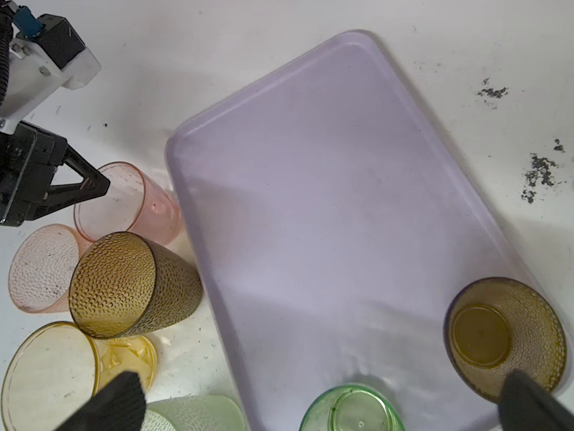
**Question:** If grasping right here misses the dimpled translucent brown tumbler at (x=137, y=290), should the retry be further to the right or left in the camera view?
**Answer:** left

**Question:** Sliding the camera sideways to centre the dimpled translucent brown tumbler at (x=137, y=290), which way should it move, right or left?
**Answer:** left

